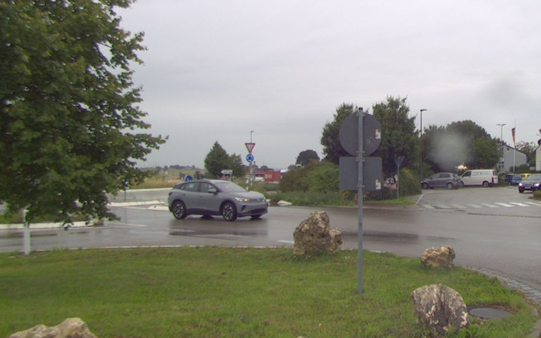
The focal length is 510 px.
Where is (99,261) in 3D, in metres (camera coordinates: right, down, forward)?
(-3.62, 1.94, 11.70)

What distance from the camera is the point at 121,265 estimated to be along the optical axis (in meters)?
11.1

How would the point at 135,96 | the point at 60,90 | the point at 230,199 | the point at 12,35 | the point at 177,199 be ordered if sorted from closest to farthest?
the point at 12,35 → the point at 60,90 → the point at 135,96 → the point at 230,199 → the point at 177,199

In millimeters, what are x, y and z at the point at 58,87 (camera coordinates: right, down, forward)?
(-2867, -1072, 7574)

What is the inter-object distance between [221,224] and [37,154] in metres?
11.2

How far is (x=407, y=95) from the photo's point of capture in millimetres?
31992

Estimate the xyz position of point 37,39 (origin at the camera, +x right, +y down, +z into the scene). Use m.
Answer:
(-3.06, -1.67, 7.43)

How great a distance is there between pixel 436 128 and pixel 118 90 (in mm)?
51503

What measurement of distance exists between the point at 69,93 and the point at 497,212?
18.0 meters

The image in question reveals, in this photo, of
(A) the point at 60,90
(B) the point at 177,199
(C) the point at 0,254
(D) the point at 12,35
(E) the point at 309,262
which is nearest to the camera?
(D) the point at 12,35

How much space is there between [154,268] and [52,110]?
3475mm

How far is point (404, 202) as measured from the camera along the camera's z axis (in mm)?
28536

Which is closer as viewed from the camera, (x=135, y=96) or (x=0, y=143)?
(x=0, y=143)

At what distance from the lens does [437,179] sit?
47.4m

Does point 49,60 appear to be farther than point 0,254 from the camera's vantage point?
No

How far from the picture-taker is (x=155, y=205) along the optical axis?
27.1m

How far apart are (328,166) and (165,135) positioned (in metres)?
27.1

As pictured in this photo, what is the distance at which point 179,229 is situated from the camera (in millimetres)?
18079

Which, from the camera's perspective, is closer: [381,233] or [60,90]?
[60,90]

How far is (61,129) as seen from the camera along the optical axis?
27.9 feet

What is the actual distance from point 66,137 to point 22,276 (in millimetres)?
2873

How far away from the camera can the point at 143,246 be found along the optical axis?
13409 millimetres

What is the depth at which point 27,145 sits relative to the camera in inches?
310
